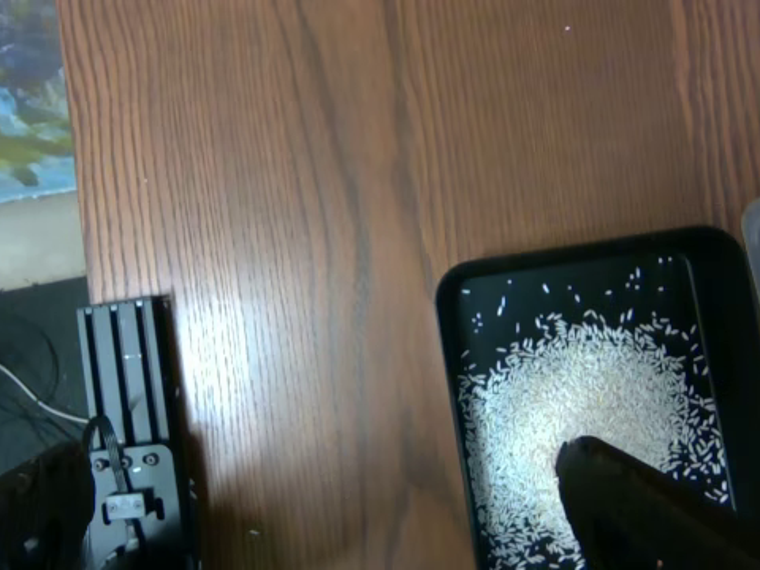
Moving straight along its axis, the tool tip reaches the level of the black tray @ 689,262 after 24.0 cm.
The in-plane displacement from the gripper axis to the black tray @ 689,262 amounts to 24.3 cm to the right and 6.2 cm down.
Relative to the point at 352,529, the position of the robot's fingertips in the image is higher.
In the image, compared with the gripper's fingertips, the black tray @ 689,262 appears higher.
